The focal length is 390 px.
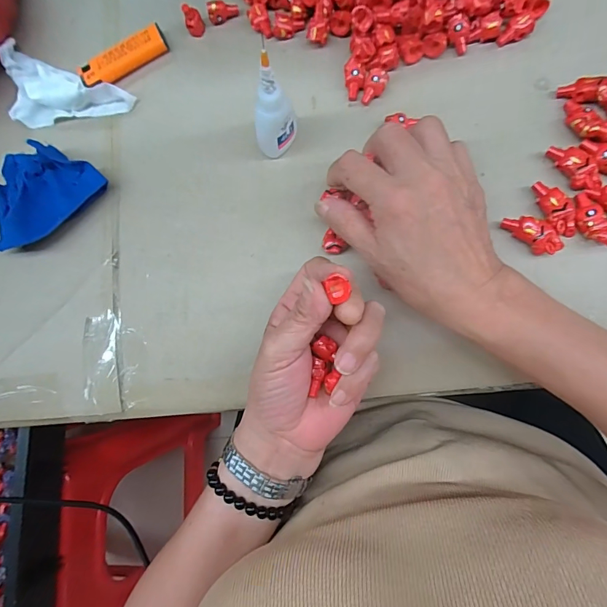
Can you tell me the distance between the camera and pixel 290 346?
0.23m

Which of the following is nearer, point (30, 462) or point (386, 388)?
point (386, 388)

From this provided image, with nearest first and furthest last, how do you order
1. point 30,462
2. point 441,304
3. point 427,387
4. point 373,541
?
point 373,541, point 441,304, point 427,387, point 30,462

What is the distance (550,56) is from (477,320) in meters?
0.22

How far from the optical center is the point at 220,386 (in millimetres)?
303

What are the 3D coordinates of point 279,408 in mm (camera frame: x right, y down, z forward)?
(-14, 64, 239)

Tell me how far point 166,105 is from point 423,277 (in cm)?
26.0

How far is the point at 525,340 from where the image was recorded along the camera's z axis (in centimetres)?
23.1

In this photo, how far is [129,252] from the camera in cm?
32.2

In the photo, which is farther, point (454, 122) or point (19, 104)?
point (19, 104)

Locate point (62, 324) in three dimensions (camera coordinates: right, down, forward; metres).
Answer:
(-0.196, 0.017, 0.319)

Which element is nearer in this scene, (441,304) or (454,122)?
(441,304)

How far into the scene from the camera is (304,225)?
1.008ft

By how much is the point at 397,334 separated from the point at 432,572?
0.15 metres

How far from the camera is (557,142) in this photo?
0.925ft

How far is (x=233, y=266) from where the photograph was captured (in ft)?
1.00

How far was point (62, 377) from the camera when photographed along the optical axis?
0.32m

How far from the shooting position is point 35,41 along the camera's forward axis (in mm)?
371

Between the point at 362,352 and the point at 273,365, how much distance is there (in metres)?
0.05

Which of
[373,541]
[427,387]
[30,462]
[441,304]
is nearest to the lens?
[373,541]

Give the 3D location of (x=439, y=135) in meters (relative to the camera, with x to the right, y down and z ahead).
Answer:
(0.085, -0.105, 0.246)

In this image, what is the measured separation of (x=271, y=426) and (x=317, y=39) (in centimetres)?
29.9

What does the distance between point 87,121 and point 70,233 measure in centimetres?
10.5
